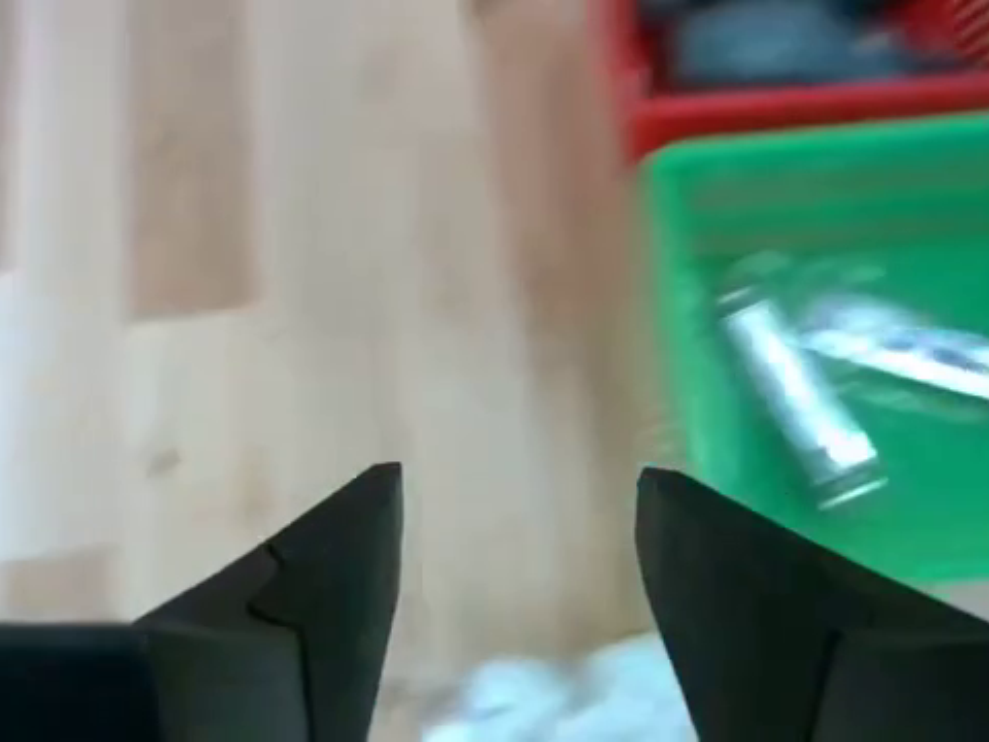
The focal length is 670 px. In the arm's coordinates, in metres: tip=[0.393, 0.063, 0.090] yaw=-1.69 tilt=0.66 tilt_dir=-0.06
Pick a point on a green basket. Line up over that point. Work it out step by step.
Green basket: pixel (942, 215)
Going straight down, the gripper lands at: (507, 529)
Offset right in the image ~ 0.133 m
Offset up in the image ~ 0.090 m
Image right, in the arm's axes = (cos(yaw), sin(yaw)) = (cos(-1.69), sin(-1.69)) = (-0.119, -0.993)
Image up, in the arm's axes = (-sin(yaw), cos(yaw)) = (0.993, -0.119)
Move = offset right * image right + offset up * image up = 0.133 * (-0.119, -0.993) + 0.090 * (0.993, -0.119) = (0.074, -0.143) m
Goal = tip + move = (0.393, 0.063) + (0.074, -0.143) = (0.467, -0.080) m
Distance to move = sqrt(0.074**2 + (-0.143)**2) = 0.161 m
Lined up before the move (within 0.02 m)? 0.161 >= 0.02, so no
